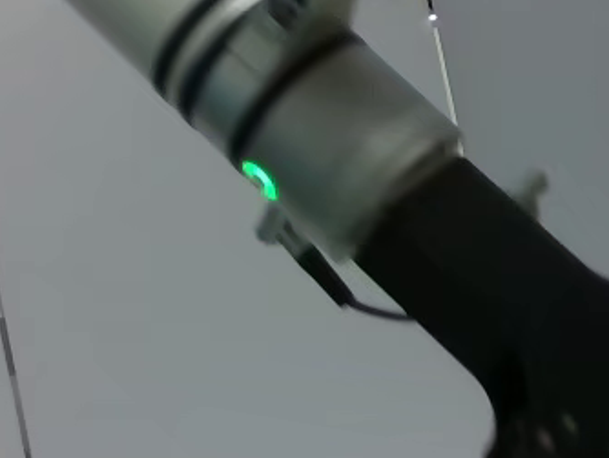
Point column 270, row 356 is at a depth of 35.5 inches.
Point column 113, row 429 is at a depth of 33.7 inches.
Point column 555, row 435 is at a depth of 12.5 inches.
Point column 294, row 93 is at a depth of 13.3 inches.
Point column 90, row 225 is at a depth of 33.9 inches.
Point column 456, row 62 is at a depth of 37.4 inches.
